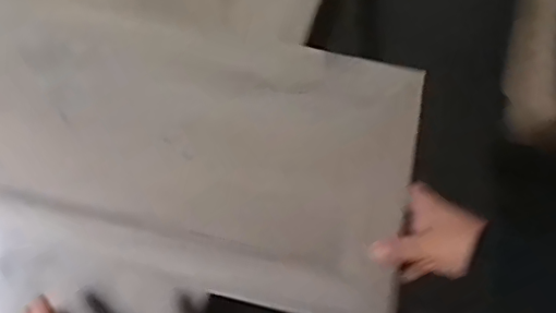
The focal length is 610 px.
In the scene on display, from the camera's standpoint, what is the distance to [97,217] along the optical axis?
0.538 meters

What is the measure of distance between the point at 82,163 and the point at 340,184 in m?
0.233

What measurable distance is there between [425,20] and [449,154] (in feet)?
1.211

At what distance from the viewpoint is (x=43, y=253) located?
53.0cm

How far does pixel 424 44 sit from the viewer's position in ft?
4.944

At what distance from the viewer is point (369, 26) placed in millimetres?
1537

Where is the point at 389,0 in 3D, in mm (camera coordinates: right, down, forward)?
(278, -393, 1511)

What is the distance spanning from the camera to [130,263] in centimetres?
53.7

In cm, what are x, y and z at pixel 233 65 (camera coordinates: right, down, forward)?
(-4.3, -8.7, 57.6)

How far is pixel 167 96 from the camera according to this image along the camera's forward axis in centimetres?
56.9

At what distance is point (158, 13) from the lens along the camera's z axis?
0.581m

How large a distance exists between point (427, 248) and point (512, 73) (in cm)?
102.5

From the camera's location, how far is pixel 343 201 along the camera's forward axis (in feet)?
1.833

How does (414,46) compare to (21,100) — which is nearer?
(21,100)

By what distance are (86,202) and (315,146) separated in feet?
0.690

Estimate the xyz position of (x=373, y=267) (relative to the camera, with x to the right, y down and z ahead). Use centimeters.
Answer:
(8.1, 9.4, 54.0)

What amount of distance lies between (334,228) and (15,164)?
0.286 metres

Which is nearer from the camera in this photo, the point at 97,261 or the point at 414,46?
the point at 97,261

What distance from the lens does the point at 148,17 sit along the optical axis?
0.580 m

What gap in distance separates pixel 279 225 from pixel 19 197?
0.228m
